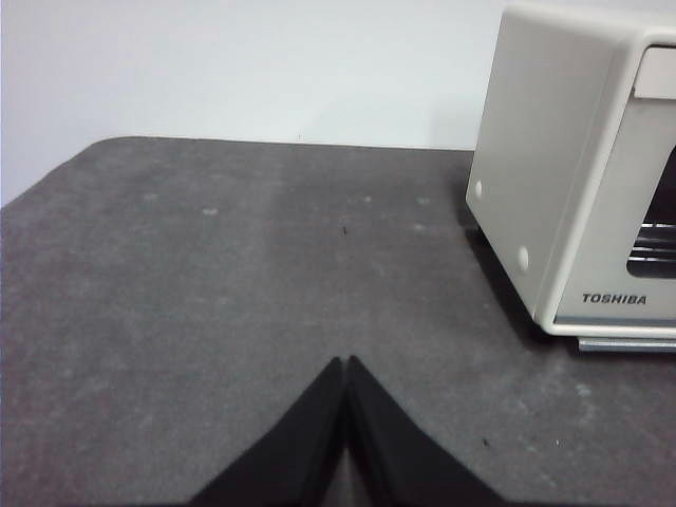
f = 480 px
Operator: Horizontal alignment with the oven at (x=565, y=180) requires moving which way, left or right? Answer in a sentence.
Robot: To bring the tool in line with the oven at (x=565, y=180), nudge it right.
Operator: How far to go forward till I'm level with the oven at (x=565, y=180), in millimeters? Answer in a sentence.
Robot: Ignoring sideways offset, the oven at (x=565, y=180) is ahead of the fingertips along the tool axis by 174 mm.
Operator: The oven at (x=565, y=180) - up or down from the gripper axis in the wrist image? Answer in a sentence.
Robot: In the wrist camera image, pointing straight at the oven at (x=565, y=180) requires the gripper to move up.
